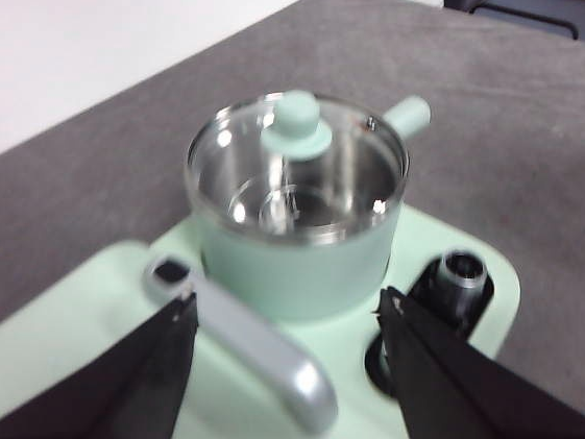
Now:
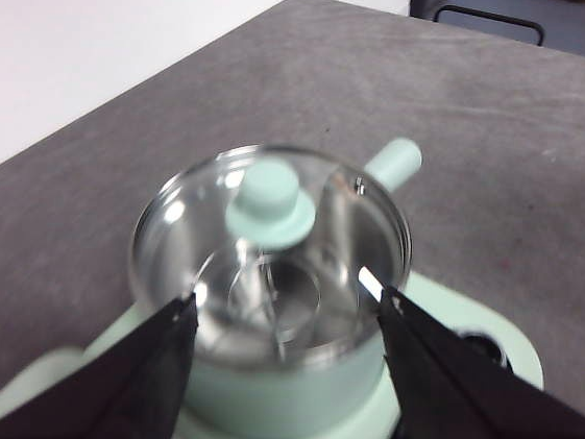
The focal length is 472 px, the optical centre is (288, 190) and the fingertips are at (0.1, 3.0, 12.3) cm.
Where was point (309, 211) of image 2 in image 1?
[326, 135]
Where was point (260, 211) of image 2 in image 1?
[287, 128]
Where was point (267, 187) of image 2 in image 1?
[295, 108]
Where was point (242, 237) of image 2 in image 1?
[273, 162]
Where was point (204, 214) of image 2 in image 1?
[245, 147]
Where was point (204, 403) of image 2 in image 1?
[235, 277]
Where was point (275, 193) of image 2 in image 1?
[301, 112]
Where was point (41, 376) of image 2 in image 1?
[113, 261]
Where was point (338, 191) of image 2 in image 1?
[352, 130]
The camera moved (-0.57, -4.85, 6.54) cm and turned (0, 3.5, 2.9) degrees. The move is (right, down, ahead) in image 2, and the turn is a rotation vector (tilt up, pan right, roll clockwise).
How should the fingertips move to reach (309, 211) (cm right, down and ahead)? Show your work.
In image 1: (326, 135)
Lens distortion: small
Without the rotation = (326, 135) rotated by (0, -3.5, -2.9) degrees = (294, 134)
Shift in y = 134 - 211 = -77 px
Pixels from centre = 134 - 190 = -56 px
Depth = (focal length × move down - pixels from centre × move ahead) / shift = (472 × (-4.85) - (-56) × 6.54) / (-77) = (-2289.2 - (-366.24)) / (-77) = -1922.96 / (-77) = 25.0 cm
Right of the camera = (x - centre x) × depth / focal length = (309 - 288) × 25.0 / 472 = 1.1 cm
Down from the camera = (y - centre y) × depth / focal length = (211 - 190) × 25.0 / 472 = 1.1 cm
From the fingertips = (right, down, depth) - fingertips = (1.1, 1.1, 25.0) - (0.1, 3.0, 12.3) = (1.0, -1.9, 12.7) cm
Would the fingertips close on that exact spot? no
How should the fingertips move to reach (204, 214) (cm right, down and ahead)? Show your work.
In image 1: (245, 147)
Lens distortion: small
Without the rotation = (245, 147) rotated by (0, -3.5, -2.9) degrees = (214, 150)
Shift in y = 150 - 214 = -64 px
Pixels from centre = 150 - 190 = -40 px
Depth = (focal length × move down - pixels from centre × move ahead) / shift = (472 × (-4.85) - (-40) × 6.54) / (-64) = (-2289.2 - (-261.6)) / (-64) = -2027.6 / (-64) = 31.7 cm
Right of the camera = (x - centre x) × depth / focal length = (204 - 288) × 31.7 / 472 = -5.6 cm
Down from the camera = (y - centre y) × depth / focal length = (214 - 190) × 31.7 / 472 = 1.6 cm
From the fingertips = (right, down, depth) - fingertips = (-5.6, 1.6, 31.7) - (0.1, 3.0, 12.3) = (-5.7, -1.4, 19.4) cm
Would the fingertips close on that exact spot? no
